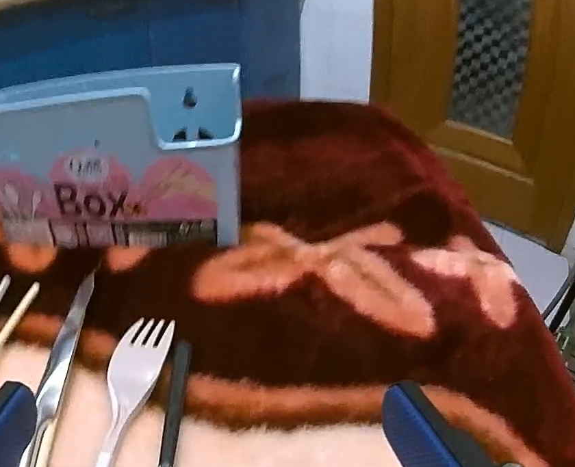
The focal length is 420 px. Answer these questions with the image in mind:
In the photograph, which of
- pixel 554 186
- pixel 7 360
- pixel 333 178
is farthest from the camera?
pixel 554 186

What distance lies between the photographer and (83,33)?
75.6 cm

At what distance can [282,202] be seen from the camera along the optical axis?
0.335 metres

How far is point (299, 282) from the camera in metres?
0.245

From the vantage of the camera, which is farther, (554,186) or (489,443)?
(554,186)

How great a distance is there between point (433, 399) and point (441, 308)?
0.214 feet

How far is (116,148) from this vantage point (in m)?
0.236

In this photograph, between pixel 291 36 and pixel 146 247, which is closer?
pixel 146 247

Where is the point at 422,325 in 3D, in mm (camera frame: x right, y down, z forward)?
(75, 48, 218)

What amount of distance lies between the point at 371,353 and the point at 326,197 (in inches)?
6.41

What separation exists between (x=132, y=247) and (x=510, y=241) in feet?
4.728

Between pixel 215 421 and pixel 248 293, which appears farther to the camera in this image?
pixel 248 293

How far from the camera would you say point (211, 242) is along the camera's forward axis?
281 mm

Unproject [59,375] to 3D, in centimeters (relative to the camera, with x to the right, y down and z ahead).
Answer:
(-10.5, 6.6, 16.6)

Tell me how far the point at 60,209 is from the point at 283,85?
4.576ft

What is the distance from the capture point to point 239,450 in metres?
0.153

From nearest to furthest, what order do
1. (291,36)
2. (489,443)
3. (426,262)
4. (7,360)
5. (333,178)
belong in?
(489,443)
(7,360)
(426,262)
(333,178)
(291,36)

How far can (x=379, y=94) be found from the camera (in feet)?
4.911

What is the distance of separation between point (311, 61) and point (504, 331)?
1540mm

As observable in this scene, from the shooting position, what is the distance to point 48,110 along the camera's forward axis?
21.8 centimetres

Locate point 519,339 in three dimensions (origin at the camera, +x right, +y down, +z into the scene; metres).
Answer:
(0.135, 0.056, 0.209)

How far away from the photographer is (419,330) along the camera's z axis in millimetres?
215

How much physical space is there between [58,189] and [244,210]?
5.69 inches
